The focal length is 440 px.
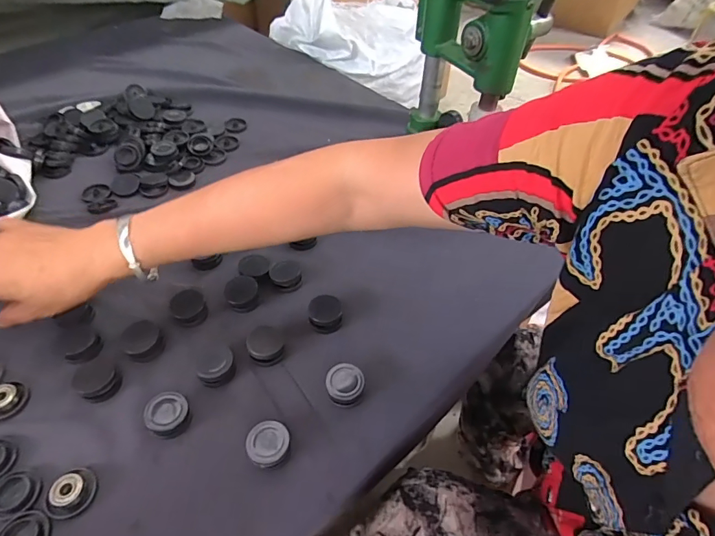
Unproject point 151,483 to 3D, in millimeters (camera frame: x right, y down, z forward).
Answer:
(-154, 161, 330)

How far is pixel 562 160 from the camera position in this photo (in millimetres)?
238

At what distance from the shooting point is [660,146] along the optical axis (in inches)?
7.88

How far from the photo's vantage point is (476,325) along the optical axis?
0.453 metres

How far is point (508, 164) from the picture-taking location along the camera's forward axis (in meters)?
0.262

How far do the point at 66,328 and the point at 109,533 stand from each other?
0.198 meters

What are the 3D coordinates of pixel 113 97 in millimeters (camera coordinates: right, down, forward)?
(-395, -275, 712)

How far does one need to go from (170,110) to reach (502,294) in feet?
1.849

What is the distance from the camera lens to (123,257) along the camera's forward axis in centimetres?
35.5

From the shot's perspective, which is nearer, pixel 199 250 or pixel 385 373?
pixel 199 250

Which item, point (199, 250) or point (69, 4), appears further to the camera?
point (69, 4)

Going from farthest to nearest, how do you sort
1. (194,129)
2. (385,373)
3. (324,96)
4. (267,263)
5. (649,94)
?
(324,96) > (194,129) > (267,263) > (385,373) > (649,94)

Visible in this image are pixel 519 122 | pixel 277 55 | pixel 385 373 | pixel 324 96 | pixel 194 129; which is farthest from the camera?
pixel 277 55

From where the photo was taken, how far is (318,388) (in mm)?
389

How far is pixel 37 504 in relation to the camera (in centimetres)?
31.9

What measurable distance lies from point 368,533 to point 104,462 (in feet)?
0.732

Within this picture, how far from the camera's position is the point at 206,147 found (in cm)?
62.0

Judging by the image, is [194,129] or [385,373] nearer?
[385,373]

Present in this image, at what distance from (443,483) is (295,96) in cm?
59.2

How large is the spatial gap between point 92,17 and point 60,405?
2.809ft

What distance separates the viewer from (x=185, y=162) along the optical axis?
592 mm

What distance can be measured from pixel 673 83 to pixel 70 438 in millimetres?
456

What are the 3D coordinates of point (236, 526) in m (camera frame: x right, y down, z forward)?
(-0.086, 0.183, 0.313)
